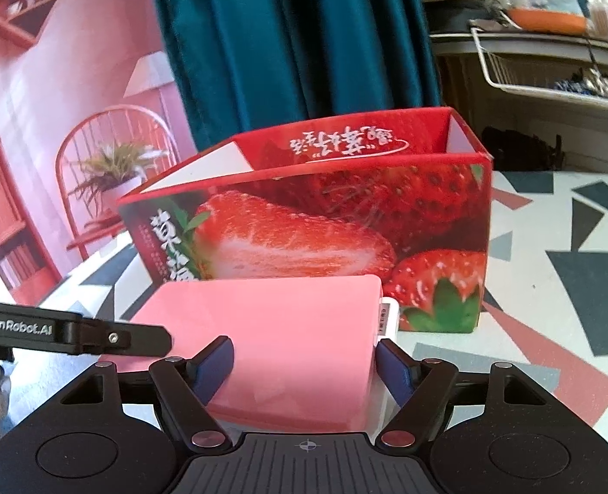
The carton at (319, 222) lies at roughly 19.9 cm from the camera.
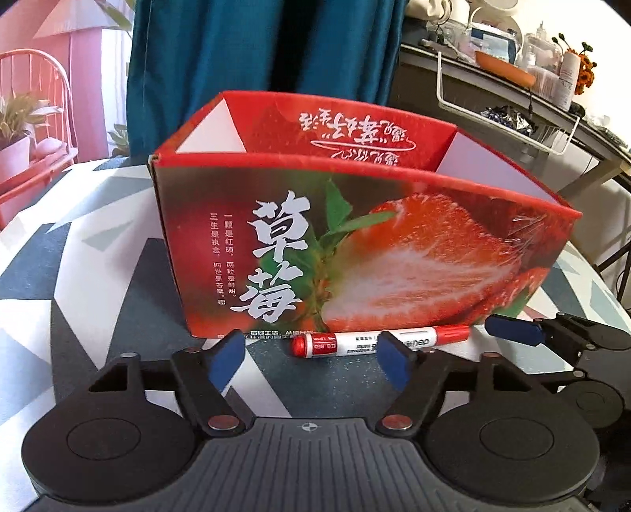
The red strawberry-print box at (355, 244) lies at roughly 15.2 cm from the camera.
